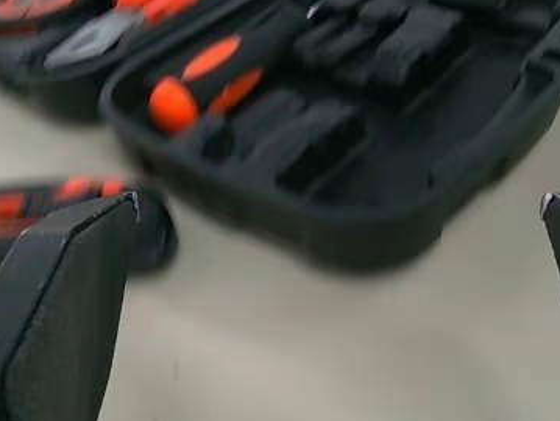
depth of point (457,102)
About 22.7 cm
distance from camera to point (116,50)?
About 24.9 cm
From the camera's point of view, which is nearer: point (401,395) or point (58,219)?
Point (58,219)
